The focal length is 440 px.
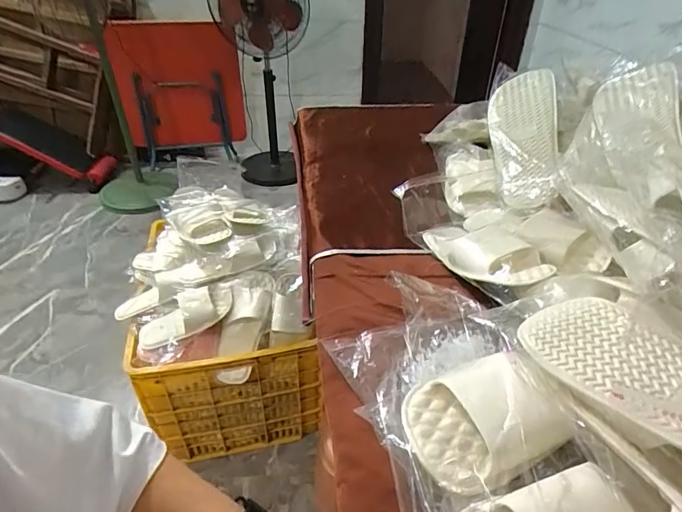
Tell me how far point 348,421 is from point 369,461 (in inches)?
1.87

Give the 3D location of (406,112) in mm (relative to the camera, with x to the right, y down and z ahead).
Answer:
(183, -403, 1225)

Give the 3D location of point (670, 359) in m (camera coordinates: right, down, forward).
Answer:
(0.275, 0.087, 0.364)

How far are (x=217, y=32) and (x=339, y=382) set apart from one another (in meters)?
2.006

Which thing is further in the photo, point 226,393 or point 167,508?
point 226,393

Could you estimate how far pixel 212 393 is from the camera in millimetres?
1081

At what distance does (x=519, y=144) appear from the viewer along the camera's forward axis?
73.3 cm

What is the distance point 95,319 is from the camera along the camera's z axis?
1.733 metres

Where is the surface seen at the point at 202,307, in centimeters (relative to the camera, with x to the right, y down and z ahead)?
(-33.5, 12.6, 105.4)

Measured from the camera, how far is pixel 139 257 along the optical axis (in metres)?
1.275

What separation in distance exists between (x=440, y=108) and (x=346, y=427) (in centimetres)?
99.3

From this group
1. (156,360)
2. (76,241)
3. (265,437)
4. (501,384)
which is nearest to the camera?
(501,384)

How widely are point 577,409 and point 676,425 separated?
6.4cm

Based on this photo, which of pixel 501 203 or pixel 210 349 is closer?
pixel 501 203

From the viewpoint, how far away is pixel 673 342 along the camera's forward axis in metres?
0.376

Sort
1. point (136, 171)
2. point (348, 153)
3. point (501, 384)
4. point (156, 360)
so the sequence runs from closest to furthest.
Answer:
1. point (501, 384)
2. point (348, 153)
3. point (156, 360)
4. point (136, 171)

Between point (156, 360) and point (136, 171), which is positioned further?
point (136, 171)

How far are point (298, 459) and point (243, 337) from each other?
43.2 cm

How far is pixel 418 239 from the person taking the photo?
2.394 feet

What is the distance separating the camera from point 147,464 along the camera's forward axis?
0.336 m

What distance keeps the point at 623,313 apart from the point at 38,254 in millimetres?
2421

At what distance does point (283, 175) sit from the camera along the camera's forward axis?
94.61 inches

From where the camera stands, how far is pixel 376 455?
41.1 centimetres
